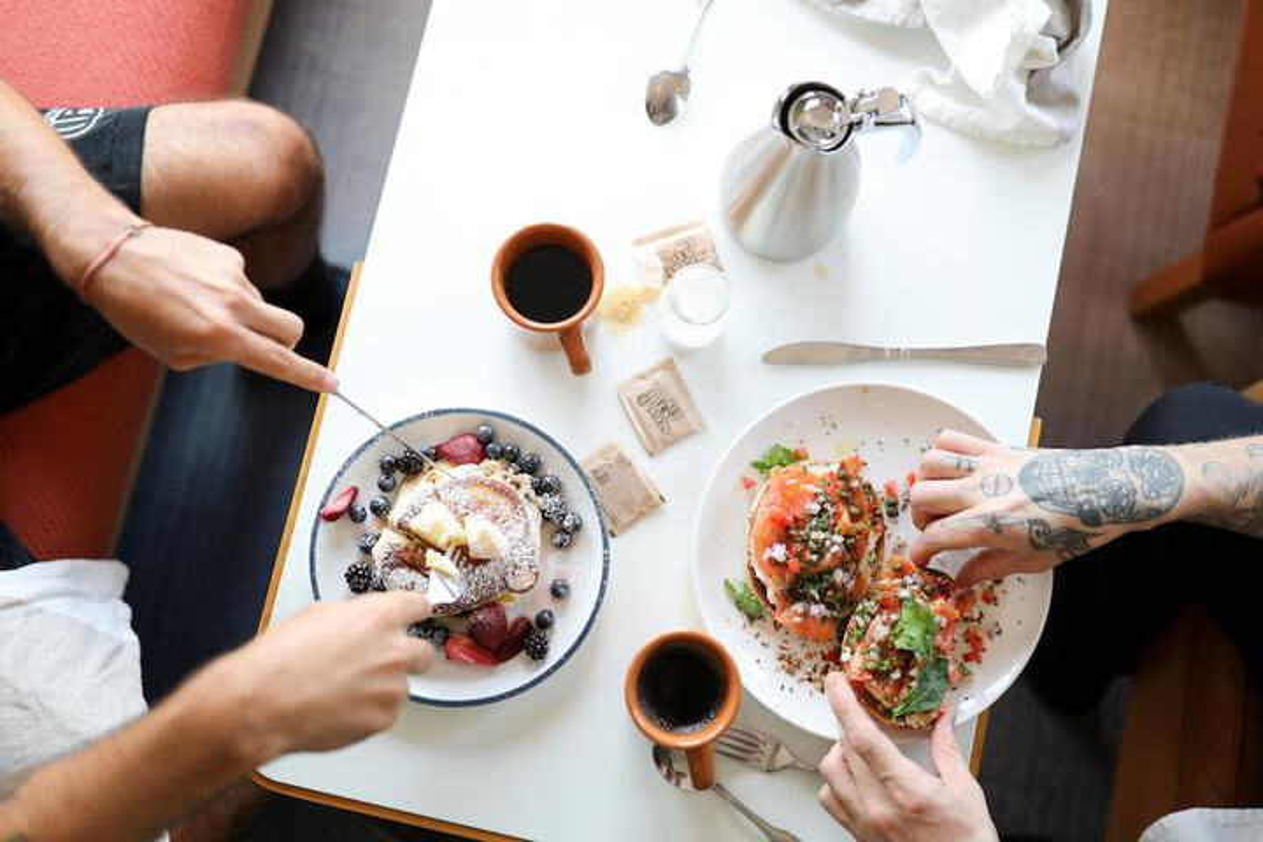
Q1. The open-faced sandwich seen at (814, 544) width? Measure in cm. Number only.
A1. 10.1

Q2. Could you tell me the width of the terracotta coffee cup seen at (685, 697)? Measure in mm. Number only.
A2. 83

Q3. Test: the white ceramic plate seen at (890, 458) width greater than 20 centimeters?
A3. Yes.

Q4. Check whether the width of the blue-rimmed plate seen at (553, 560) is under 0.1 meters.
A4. No.

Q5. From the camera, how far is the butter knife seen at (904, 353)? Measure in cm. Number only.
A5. 106.8

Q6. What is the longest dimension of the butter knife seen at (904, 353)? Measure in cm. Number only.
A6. 22.2

